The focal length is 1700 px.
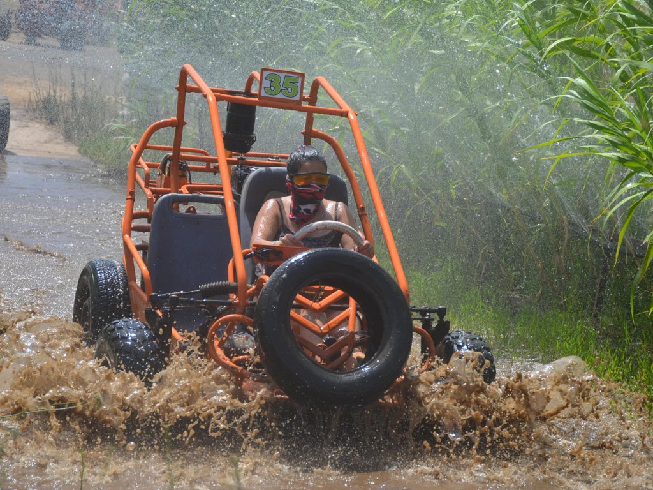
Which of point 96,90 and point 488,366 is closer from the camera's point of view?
point 488,366

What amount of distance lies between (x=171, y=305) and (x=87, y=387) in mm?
491

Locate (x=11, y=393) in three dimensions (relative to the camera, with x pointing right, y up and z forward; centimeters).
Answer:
(-129, -61, 698)

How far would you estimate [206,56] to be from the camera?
20359 mm

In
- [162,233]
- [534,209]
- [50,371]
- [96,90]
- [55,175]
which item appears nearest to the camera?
[50,371]

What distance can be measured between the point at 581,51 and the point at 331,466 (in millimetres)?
2909

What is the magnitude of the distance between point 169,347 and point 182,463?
3.40 feet

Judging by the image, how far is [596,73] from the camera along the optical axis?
31.8ft

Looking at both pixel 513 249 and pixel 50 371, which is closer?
pixel 50 371

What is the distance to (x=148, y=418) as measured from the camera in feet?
22.4

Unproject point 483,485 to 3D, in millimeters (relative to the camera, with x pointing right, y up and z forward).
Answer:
(576, -883, 6258)

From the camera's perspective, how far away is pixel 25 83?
42219mm

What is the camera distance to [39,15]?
56406mm

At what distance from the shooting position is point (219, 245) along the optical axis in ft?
31.0

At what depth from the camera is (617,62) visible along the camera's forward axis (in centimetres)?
873

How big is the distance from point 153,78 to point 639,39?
55.2 ft

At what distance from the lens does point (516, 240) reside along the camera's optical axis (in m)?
11.8

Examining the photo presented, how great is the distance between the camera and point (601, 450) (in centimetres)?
719

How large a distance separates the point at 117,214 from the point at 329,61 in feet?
19.7

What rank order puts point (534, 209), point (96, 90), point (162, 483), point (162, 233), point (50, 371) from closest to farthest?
point (162, 483)
point (50, 371)
point (162, 233)
point (534, 209)
point (96, 90)

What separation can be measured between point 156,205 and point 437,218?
13.2 feet

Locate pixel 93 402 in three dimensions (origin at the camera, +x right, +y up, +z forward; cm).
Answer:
(-92, -62, 671)

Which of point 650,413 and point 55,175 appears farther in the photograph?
point 55,175
